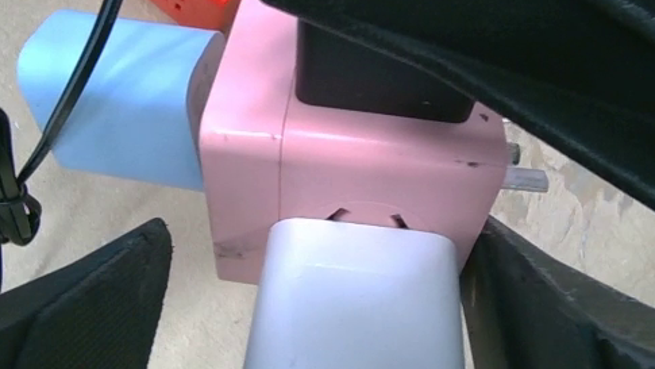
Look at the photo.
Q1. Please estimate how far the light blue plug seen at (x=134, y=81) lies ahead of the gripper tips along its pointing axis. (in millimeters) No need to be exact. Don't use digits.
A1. Five millimetres

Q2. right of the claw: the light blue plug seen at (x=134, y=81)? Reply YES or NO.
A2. NO

